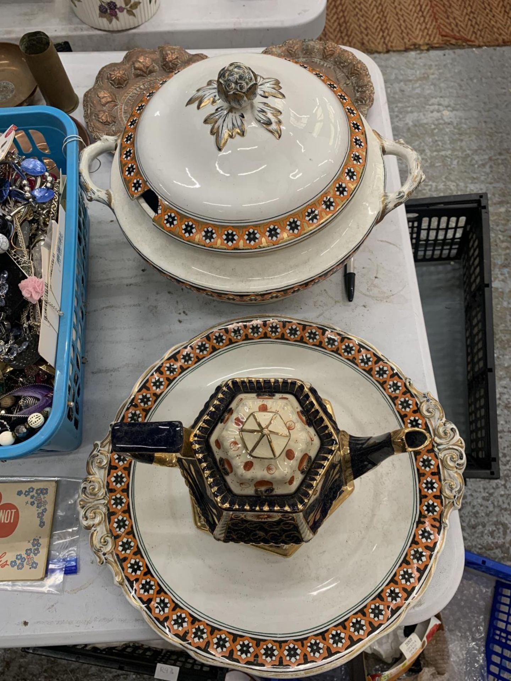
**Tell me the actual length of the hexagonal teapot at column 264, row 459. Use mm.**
252mm

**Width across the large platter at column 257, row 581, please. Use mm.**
341mm

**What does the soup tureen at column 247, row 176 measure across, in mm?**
310mm

